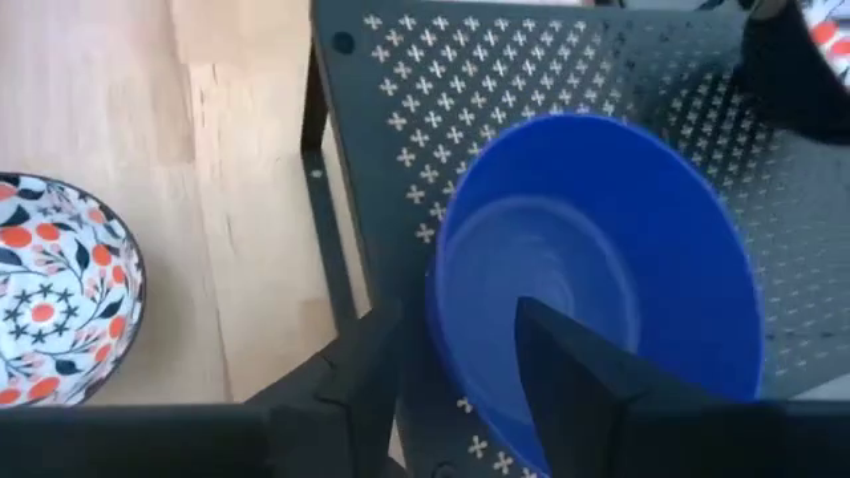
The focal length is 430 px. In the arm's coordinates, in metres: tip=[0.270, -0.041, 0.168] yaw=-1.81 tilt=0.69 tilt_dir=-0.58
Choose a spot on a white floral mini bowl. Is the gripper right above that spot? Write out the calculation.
White floral mini bowl: at (72, 267)
Spot straight below the gripper: (420, 329)
Offset right in the image ≈ -0.163 m
Offset up in the image ≈ 0.039 m
Image right, in the arm's axes = (cos(yaw), sin(yaw)) = (cos(-1.81), sin(-1.81)) = (-0.237, -0.972)
Image up, in the arm's axes = (-sin(yaw), cos(yaw)) = (0.972, -0.237)
Move = offset right × image right + offset up × image up = -0.163 × (-0.237, -0.972) + 0.039 × (0.972, -0.237) = (0.077, 0.149) m
Target = tip + move = (0.270, -0.041) + (0.077, 0.149) = (0.347, 0.108) m
Length of the move = √(0.077² + 0.149²) = 0.168 m
Lined up (within 0.02 m)? 0.168 ≥ 0.02, so no
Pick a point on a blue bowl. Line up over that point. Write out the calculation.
Blue bowl: at (589, 227)
Spot straight below the gripper: (420, 329)
Offset right in the image ≈ 0.069 m
Offset up in the image ≈ 0.042 m
Image right, in the arm's axes = (cos(yaw), sin(yaw)) = (cos(-1.81), sin(-1.81)) = (-0.237, -0.972)
Image up, in the arm's axes = (-sin(yaw), cos(yaw)) = (0.972, -0.237)
Move = offset right × image right + offset up × image up = 0.069 × (-0.237, -0.972) + 0.042 × (0.972, -0.237) = (0.024, -0.077) m
Target = tip + move = (0.270, -0.041) + (0.024, -0.077) = (0.294, -0.118) m
Length of the move = √(0.024² + (-0.077)²) = 0.081 m
Lined up already (within 0.02 m)? 0.081 ≥ 0.02, so no
